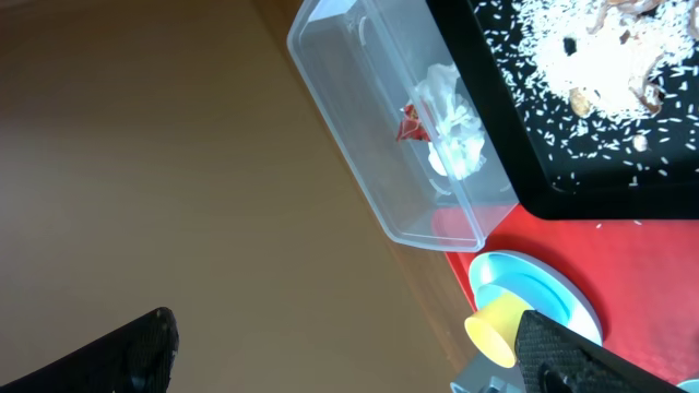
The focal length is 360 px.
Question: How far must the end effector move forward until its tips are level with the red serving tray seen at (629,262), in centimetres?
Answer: Looks like 21.8 cm.

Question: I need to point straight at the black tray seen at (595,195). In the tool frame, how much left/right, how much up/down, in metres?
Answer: In the gripper frame, pointing the fingers straight at the black tray seen at (595,195) calls for a shift of 0.237 m right and 0.069 m down.

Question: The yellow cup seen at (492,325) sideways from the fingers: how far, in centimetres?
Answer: Approximately 18.0 cm right.

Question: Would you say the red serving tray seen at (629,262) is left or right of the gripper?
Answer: Should be right.

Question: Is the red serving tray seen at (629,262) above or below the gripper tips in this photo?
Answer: The red serving tray seen at (629,262) appears above the gripper tips in the photo.

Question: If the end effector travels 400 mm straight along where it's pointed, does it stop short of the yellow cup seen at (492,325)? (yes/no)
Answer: no

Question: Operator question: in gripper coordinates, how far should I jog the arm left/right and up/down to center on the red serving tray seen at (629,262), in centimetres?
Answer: In the gripper's own frame, pointing the fingers straight at the red serving tray seen at (629,262) calls for a shift of 27.9 cm right and 13.3 cm down.

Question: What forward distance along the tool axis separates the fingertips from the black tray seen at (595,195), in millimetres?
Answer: That'd be 235 mm.

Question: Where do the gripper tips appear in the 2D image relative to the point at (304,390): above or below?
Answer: The gripper tips appear above the point at (304,390) in the 2D image.

